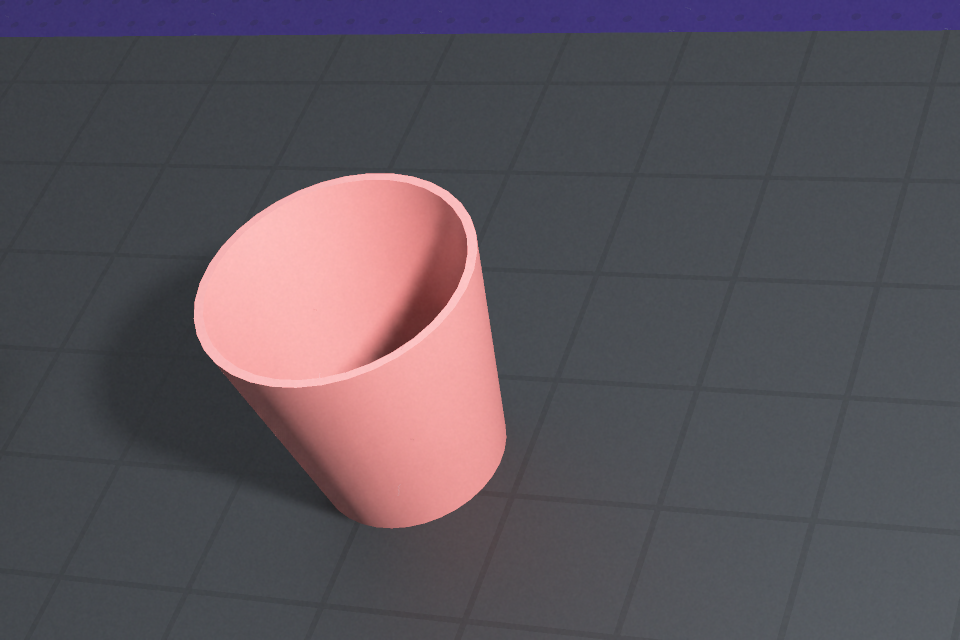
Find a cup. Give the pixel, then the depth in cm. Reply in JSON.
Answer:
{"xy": [349, 311], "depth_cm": 73.3}

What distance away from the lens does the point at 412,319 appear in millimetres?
735

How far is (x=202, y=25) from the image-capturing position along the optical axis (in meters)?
2.160

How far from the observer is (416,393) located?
661 millimetres

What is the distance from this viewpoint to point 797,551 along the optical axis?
66.3cm

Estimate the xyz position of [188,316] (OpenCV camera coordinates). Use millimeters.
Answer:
(-106, -1, 812)

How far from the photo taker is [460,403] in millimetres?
680

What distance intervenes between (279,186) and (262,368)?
0.504ft

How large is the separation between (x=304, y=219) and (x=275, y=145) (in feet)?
0.527

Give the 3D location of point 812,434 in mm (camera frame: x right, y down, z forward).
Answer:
(103, 35, 693)

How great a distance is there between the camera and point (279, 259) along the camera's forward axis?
0.714 m

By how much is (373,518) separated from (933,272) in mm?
198

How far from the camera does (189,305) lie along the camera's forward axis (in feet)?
2.676

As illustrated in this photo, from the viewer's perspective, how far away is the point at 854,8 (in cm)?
191.1

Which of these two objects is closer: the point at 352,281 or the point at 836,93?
the point at 352,281

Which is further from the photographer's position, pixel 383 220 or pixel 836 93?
pixel 836 93

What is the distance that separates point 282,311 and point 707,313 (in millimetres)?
140
